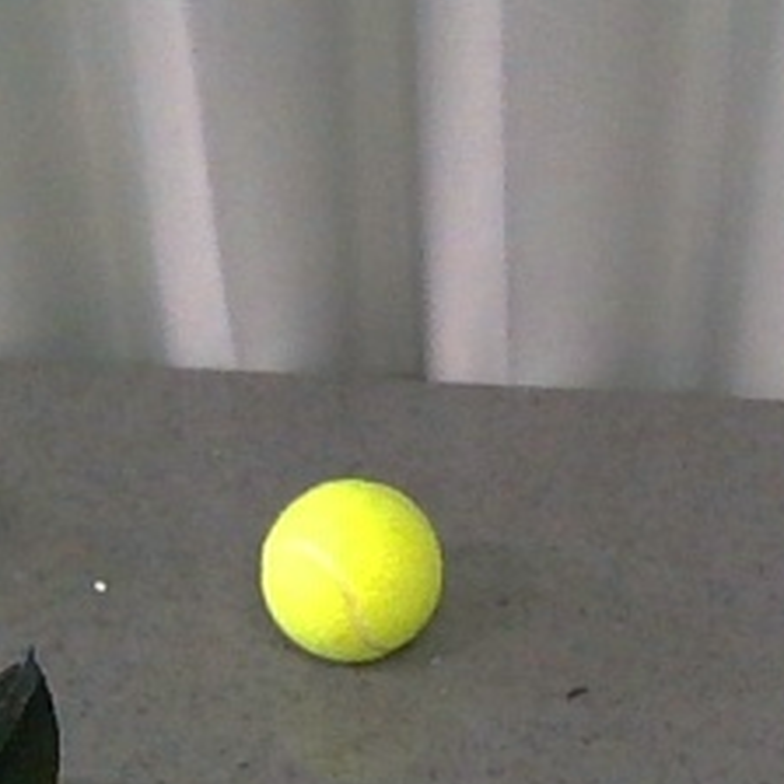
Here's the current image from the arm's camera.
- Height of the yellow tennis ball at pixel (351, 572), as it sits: 2.4 inches
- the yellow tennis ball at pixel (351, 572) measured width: 2.5 inches
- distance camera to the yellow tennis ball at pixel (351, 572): 19.7 inches
